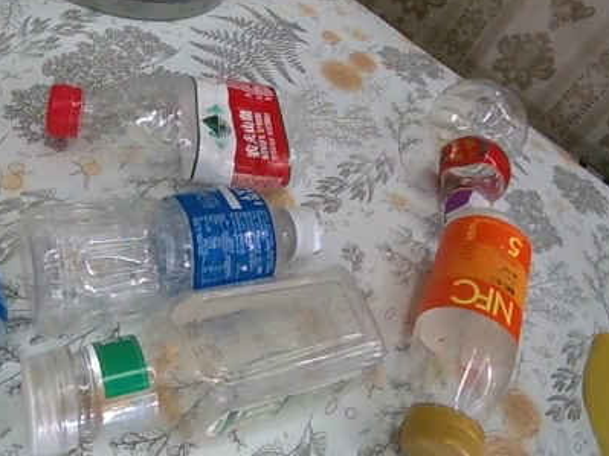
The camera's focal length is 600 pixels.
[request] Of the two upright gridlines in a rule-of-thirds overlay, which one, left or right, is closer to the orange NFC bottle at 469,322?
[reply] right
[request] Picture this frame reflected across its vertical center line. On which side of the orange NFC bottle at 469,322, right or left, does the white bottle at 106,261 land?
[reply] right
